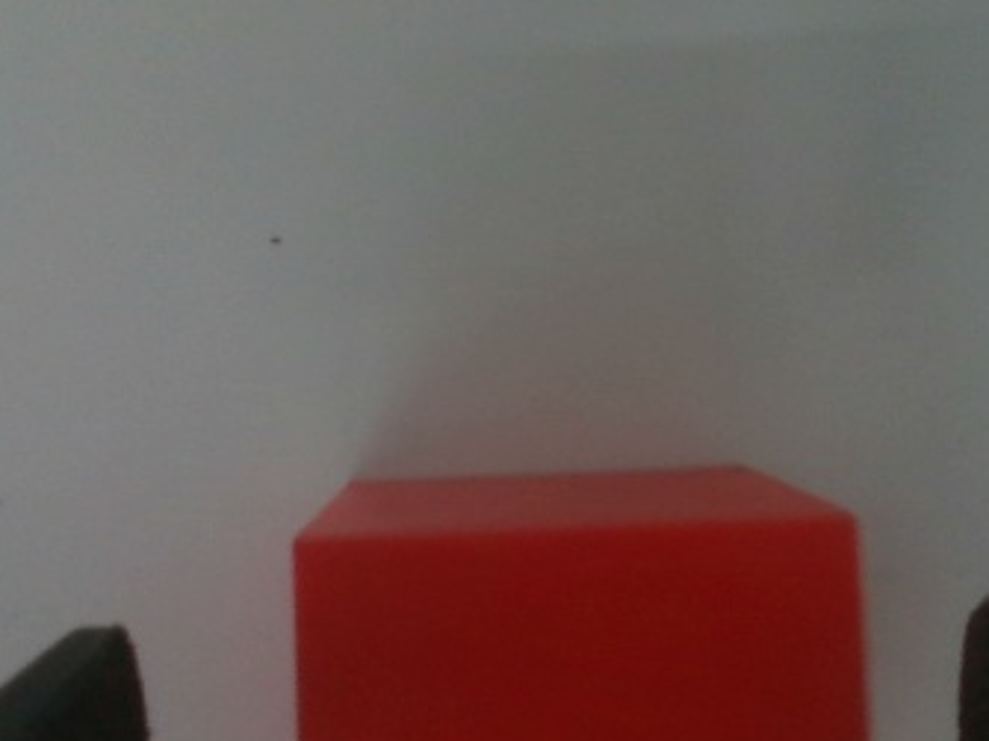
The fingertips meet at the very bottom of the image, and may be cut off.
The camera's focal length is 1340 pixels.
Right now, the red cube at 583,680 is 3 cm from the gripper tips.
